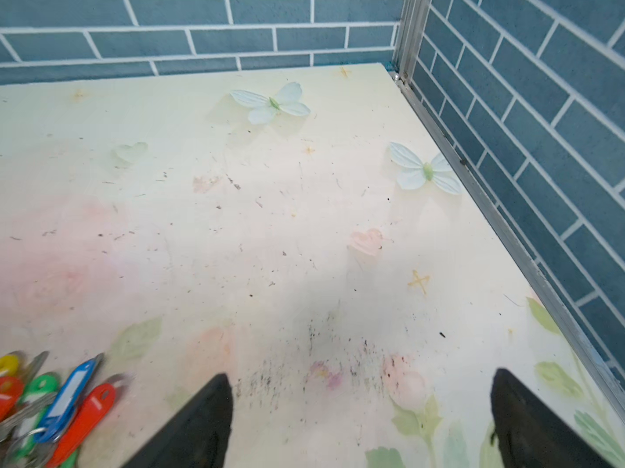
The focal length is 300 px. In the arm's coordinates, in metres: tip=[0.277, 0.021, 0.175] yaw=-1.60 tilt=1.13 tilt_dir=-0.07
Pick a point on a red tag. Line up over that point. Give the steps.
Red tag: pixel (99, 403)
Going straight down, the gripper lands at: (333, 431)
Gap right in the image ≈ -0.165 m
Gap up in the image ≈ 0.014 m
Image right, in the arm's axes = (cos(yaw), sin(yaw)) = (cos(-1.60), sin(-1.60)) = (-0.029, -1.000)
Image up, in the arm's axes = (-sin(yaw), cos(yaw)) = (1.000, -0.029)
Move = gap right * image right + gap up * image up = -0.165 * (-0.029, -1.000) + 0.014 * (1.000, -0.029) = (0.019, 0.165) m
New position = tip + move = (0.277, 0.021) + (0.019, 0.165) = (0.296, 0.186) m
Distance to move = sqrt(0.019^2 + 0.165^2) = 0.166 m
Lined up already (within 0.02 m)? 0.166 >= 0.02, so no
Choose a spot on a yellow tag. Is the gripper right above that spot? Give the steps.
Yellow tag: pixel (5, 366)
Going straight down, the gripper lands at: (333, 431)
Gap right in the image ≈ -0.240 m
Gap up in the image ≈ 0.036 m
Image right, in the arm's axes = (cos(yaw), sin(yaw)) = (cos(-1.60), sin(-1.60)) = (-0.029, -1.000)
Image up, in the arm's axes = (-sin(yaw), cos(yaw)) = (1.000, -0.029)
Move = gap right * image right + gap up * image up = -0.240 * (-0.029, -1.000) + 0.036 * (1.000, -0.029) = (0.043, 0.239) m
New position = tip + move = (0.277, 0.021) + (0.043, 0.239) = (0.320, 0.260) m
Distance to move = sqrt(0.043^2 + 0.239^2) = 0.243 m
Lined up (within 0.02 m)? 0.243 >= 0.02, so no
